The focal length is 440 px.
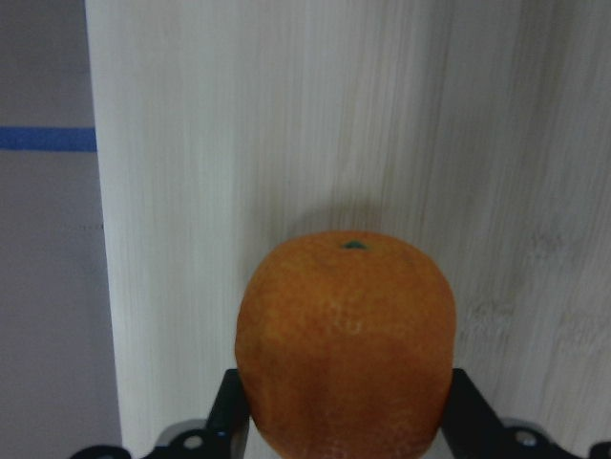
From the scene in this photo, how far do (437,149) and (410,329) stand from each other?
2.80 inches

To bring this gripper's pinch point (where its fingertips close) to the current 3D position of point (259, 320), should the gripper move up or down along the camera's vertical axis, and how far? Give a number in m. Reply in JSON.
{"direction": "up", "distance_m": 0.032}

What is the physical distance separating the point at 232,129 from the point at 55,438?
0.185 m

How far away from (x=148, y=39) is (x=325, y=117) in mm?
68

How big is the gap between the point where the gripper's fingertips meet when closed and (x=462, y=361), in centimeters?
5.8

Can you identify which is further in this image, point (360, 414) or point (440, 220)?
point (440, 220)

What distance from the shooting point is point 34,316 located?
0.666 feet

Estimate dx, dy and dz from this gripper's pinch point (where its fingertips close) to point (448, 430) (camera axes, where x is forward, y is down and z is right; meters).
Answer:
(-0.017, 0.007, 0.033)

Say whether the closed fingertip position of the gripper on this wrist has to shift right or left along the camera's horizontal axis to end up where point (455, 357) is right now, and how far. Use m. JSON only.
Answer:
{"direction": "right", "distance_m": 0.049}

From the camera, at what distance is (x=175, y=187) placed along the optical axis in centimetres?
17.2

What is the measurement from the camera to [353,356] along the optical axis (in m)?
0.119

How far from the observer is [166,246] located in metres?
0.180

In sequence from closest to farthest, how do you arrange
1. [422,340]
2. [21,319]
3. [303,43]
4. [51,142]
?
[422,340] < [303,43] < [51,142] < [21,319]

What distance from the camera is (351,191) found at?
167 millimetres

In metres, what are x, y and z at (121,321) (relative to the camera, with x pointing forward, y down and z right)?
(0.192, 0.039, -0.081)

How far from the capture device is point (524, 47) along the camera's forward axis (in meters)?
0.148

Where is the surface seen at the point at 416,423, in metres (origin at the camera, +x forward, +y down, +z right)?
(0.126, 0.055, 0.031)

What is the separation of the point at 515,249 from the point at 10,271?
214mm

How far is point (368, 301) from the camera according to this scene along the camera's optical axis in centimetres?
12.1

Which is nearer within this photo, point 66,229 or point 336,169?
point 336,169

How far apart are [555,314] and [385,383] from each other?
9.5 centimetres

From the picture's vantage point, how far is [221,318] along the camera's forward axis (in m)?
0.188

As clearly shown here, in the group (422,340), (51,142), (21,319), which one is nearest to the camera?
(422,340)

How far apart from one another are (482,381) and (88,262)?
0.579ft

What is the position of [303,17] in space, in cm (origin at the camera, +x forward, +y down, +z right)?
(15.1, -7.3, -0.2)

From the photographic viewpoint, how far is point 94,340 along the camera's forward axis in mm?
204
